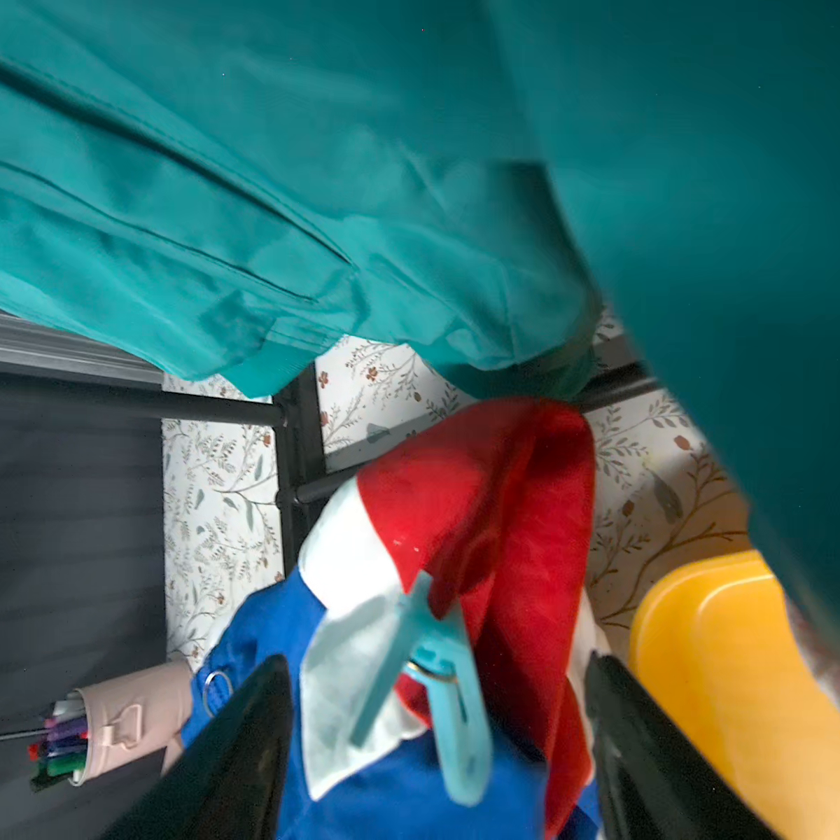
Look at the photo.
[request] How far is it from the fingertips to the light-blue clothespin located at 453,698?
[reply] 3.4 centimetres
